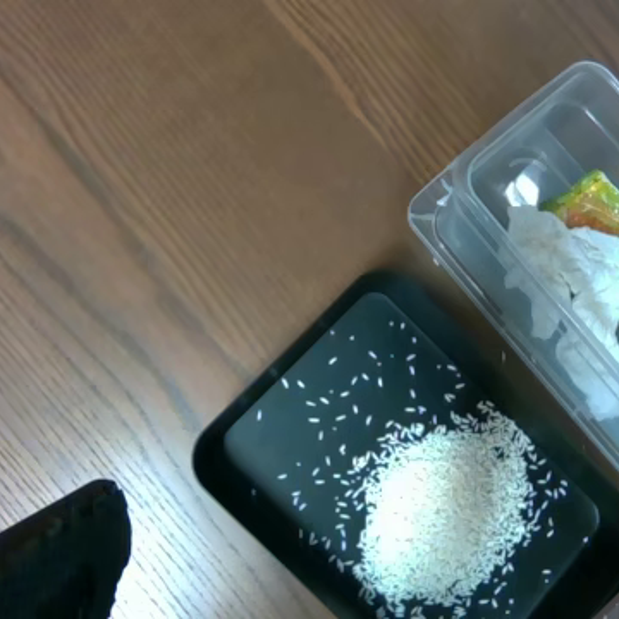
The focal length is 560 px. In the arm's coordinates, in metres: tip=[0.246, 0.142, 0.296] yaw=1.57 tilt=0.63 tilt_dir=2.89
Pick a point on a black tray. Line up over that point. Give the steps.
Black tray: pixel (262, 449)
Spot straight below the gripper: (291, 421)
Gap right in the picture ≈ -0.020 m
Gap up in the picture ≈ -0.019 m
Picture right, in the arm's axes = (cos(yaw), sin(yaw)) = (cos(1.57), sin(1.57)) = (0.001, 1.000)
Picture up, in the arm's axes = (-sin(yaw), cos(yaw)) = (-1.000, 0.001)
Move = gap right × picture right + gap up × picture up = -0.020 × (0.001, 1.000) + (-0.019) × (-1.000, 0.001) = (0.019, -0.020) m
Target = tip + move = (0.246, 0.142) + (0.019, -0.020) = (0.265, 0.122) m
Distance to move = √(0.019² + (-0.020)²) = 0.028 m
Lined up to begin with (within 0.02 m)? 0.028 ≥ 0.02, so no
